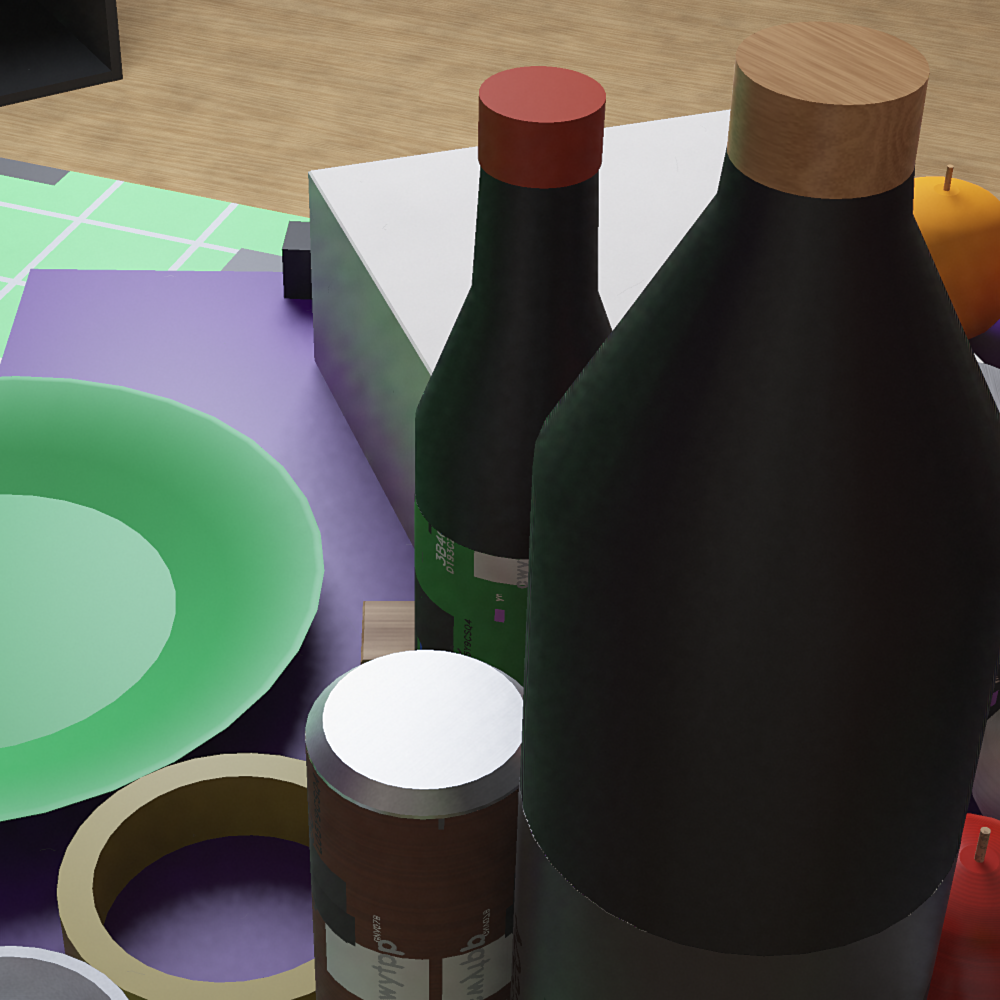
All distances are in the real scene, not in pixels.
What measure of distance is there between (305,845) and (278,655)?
0.213 ft

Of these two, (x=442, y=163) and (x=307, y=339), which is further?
(x=307, y=339)

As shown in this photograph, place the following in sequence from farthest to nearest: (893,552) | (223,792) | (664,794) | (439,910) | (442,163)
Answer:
(442,163) → (223,792) → (439,910) → (664,794) → (893,552)

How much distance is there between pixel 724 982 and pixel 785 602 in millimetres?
89

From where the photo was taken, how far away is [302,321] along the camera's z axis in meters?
0.850

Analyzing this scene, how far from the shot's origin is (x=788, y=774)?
0.360m

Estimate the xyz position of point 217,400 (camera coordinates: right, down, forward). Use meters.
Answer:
(-0.107, -0.038, 0.803)

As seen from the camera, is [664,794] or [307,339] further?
[307,339]

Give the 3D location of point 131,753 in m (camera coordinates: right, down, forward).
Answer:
(-0.109, 0.075, 0.624)

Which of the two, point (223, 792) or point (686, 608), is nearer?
point (686, 608)

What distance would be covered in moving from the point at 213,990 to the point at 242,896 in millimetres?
60

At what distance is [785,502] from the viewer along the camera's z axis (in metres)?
0.338

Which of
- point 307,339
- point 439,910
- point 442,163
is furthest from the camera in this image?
point 307,339

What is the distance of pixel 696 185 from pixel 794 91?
457 mm

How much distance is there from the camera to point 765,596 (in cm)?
34.1

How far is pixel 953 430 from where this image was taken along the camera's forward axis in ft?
1.135

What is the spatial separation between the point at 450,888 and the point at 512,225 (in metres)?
0.156

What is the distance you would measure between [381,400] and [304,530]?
0.059 m

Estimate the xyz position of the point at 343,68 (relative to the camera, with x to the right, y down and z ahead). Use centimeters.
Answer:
(-17.9, -49.3, 242.1)

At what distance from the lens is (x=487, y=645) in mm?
563

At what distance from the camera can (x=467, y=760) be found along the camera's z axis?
17.98 inches

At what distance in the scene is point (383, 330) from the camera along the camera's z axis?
28.19 inches

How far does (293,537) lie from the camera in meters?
0.705
